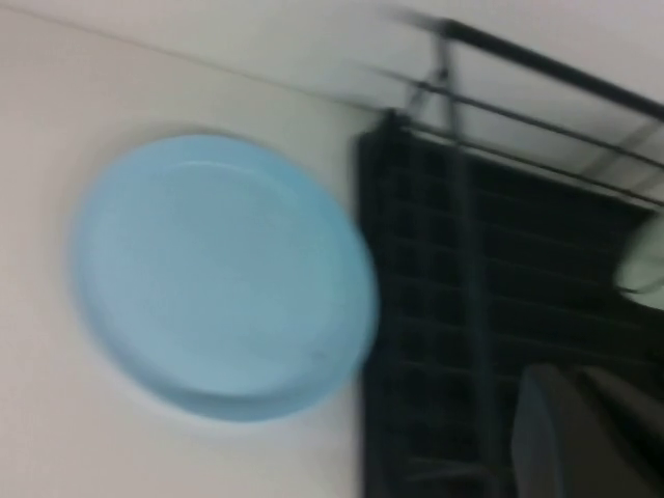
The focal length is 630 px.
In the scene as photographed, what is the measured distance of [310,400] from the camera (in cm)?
42.8

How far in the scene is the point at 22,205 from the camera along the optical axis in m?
0.40

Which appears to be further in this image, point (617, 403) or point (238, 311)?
point (238, 311)

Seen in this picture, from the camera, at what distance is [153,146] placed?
458 mm

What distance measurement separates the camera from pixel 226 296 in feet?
1.43

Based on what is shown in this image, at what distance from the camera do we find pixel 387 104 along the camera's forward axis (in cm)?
56.0

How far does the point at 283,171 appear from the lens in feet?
1.64

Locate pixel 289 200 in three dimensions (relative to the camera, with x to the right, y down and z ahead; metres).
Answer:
(-0.030, -0.049, 0.490)

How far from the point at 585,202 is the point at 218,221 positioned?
1.175ft

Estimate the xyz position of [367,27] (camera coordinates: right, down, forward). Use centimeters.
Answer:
(3.0, -17.9, 48.0)

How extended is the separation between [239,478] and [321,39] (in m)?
0.33

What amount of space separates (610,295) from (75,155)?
45.7 cm

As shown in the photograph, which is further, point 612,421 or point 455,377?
point 455,377

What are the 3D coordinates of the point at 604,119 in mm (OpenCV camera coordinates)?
(239, -124, 551)

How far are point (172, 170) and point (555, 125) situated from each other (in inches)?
13.12

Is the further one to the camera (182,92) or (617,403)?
(182,92)

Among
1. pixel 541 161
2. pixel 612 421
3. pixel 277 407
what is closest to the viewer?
pixel 612 421

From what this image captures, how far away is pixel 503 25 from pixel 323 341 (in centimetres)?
26.3

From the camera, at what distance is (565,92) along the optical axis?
0.52 meters

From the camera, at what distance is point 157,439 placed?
378mm

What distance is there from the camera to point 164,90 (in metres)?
0.48

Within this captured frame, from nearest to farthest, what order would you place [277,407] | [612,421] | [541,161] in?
[612,421] → [277,407] → [541,161]

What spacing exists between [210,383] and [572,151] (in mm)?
396
